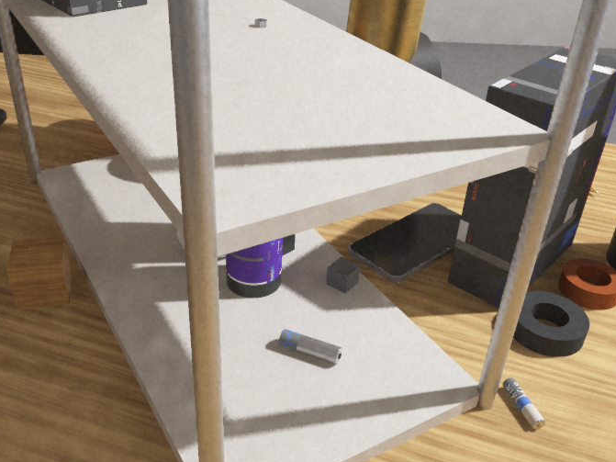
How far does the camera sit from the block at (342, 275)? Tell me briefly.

The camera is 59.1 cm from the block at (342, 275).

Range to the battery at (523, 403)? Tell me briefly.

That's 50.7 cm.

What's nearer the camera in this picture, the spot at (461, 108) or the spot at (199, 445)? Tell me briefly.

I'd say the spot at (199, 445).

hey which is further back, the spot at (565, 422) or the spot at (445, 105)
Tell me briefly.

The farther one is the spot at (565, 422).

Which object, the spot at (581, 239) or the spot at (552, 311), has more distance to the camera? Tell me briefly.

The more distant is the spot at (581, 239).

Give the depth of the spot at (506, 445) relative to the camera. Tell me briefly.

48.5 cm or so.

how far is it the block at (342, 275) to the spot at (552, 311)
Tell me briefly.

roughly 19.2 cm

